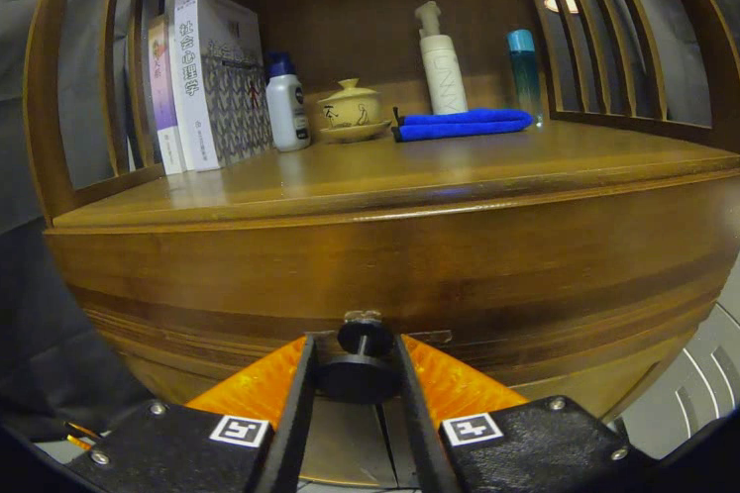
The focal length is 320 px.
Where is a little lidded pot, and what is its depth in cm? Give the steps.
Pixel: (352, 108)
Endpoints: (319, 115), (381, 106)
Apparent size = sqrt((381 - 319)**2 + (115 - 106)**2) = 63 px
Real size ~ 7.4 cm
Distance from the camera = focal length * real size / apparent size = 320 * 7.4 / 63 = 37.6 cm
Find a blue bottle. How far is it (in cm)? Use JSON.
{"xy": [525, 66], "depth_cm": 33.5}
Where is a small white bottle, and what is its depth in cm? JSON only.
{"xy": [286, 103], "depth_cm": 35.8}
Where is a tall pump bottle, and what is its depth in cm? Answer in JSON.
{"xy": [441, 61], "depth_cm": 36.1}
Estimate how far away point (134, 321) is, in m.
0.186
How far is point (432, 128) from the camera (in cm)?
30.3
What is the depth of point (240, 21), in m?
0.364
